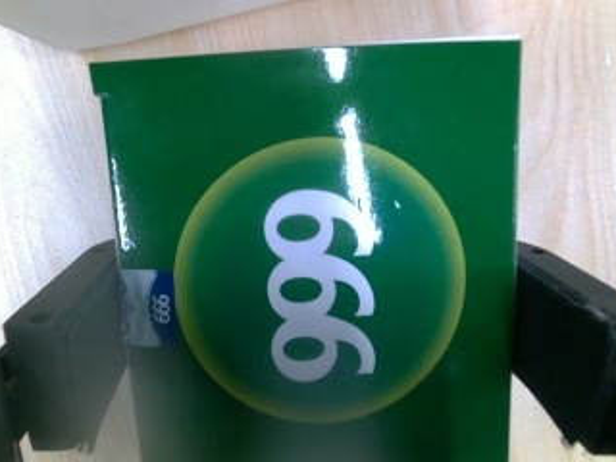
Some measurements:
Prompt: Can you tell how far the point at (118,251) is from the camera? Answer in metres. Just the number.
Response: 0.075

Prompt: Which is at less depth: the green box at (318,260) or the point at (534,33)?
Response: green box at (318,260)

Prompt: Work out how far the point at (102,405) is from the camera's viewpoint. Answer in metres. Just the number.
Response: 0.074

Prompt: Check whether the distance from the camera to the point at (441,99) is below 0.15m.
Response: yes

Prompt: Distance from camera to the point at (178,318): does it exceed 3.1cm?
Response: yes

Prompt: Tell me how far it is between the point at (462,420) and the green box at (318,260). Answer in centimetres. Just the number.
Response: 4.3

